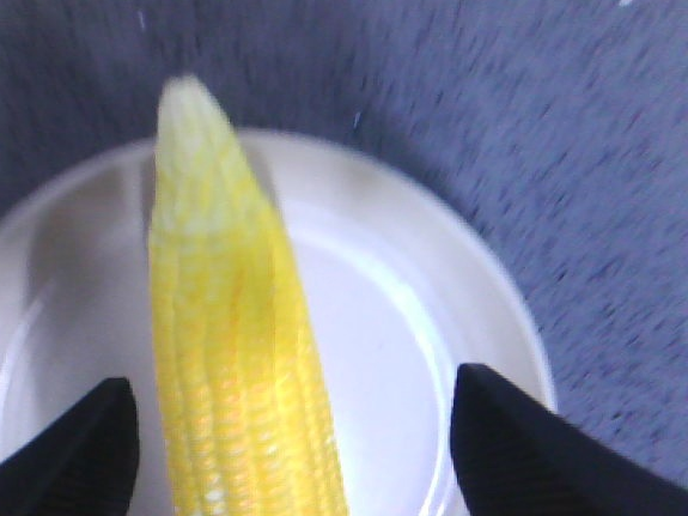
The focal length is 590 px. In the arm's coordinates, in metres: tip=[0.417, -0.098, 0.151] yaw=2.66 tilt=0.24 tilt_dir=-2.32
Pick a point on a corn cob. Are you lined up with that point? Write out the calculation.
Corn cob: at (255, 478)
Where the gripper would land: (284, 374)
Error right in the image ≈ -0.007 m
Error up in the image ≈ -0.025 m
Image right, in the arm's axes = (cos(yaw), sin(yaw)) = (cos(2.66), sin(2.66)) = (-0.886, 0.463)
Image up, in the arm's axes = (-sin(yaw), cos(yaw)) = (-0.463, -0.886)
Move = error right * image right + error up * image up = -0.007 * (-0.886, 0.463) + (-0.025) * (-0.463, -0.886) = (0.018, 0.019) m
New position = tip + move = (0.417, -0.098) + (0.018, 0.019) = (0.435, -0.079) m
Length of the move = sqrt(0.018^2 + 0.019^2) = 0.026 m
Lined up (within 0.02 m)? 0.026 >= 0.02, so no
